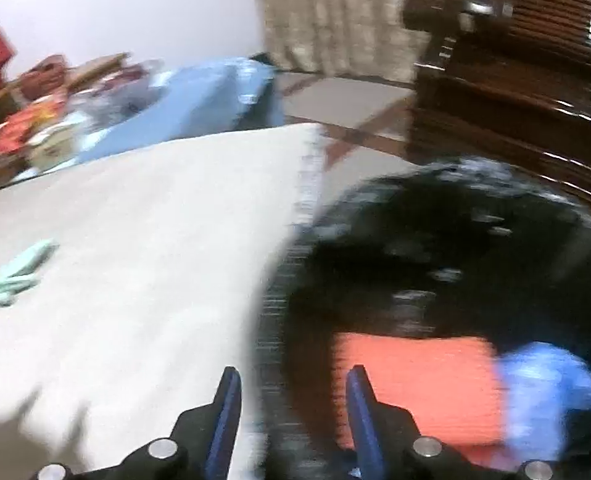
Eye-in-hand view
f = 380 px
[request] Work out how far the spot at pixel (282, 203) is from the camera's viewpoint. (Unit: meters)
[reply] The camera is separated from the spot at pixel (282, 203) by 0.430m.
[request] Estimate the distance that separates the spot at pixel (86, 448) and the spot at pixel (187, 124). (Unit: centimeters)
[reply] The actual distance between the spot at pixel (86, 448) and the spot at pixel (187, 124) is close to 63.5cm.
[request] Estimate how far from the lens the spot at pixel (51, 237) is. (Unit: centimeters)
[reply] The spot at pixel (51, 237) lies at roughly 47.2cm from the camera.
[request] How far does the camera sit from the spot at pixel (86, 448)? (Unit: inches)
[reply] From where the picture was taken, the spot at pixel (86, 448) is about 9.0in away.
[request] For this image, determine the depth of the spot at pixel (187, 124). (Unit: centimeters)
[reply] The spot at pixel (187, 124) is at a depth of 72.3cm.
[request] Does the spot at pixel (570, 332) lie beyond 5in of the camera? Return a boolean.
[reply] true
